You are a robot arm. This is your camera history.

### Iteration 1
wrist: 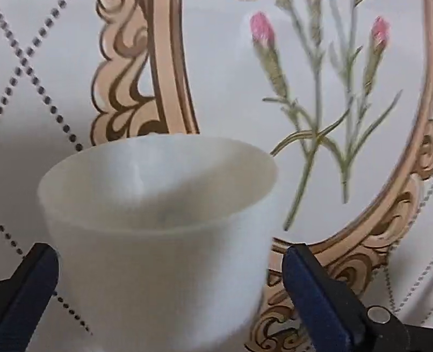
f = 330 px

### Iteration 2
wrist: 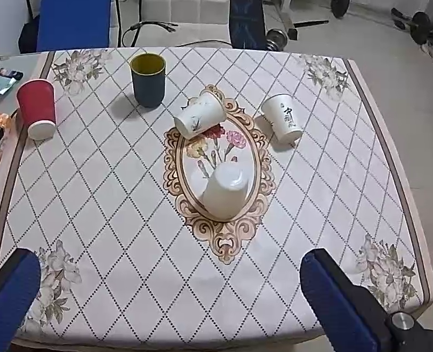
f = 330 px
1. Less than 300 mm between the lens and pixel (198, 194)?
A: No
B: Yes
A
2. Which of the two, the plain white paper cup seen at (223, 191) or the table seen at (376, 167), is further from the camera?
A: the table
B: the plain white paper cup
A
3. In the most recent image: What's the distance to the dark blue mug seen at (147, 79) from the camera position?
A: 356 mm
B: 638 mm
B
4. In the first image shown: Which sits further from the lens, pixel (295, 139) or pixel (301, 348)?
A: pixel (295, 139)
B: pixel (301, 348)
B
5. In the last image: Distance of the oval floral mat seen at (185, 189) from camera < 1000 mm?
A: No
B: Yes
B
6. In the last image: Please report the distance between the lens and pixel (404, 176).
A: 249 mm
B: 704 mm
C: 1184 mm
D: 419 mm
B
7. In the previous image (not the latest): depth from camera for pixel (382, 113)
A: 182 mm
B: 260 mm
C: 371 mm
A
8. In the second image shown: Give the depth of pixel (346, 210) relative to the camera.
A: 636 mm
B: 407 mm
A
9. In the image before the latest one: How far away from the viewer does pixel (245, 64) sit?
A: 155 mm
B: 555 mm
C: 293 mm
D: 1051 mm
A
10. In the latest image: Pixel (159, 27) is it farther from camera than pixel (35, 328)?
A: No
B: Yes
B
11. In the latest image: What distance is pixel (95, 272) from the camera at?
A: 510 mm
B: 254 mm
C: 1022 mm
A
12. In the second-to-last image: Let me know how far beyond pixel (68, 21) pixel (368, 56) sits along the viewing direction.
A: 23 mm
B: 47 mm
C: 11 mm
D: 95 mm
B
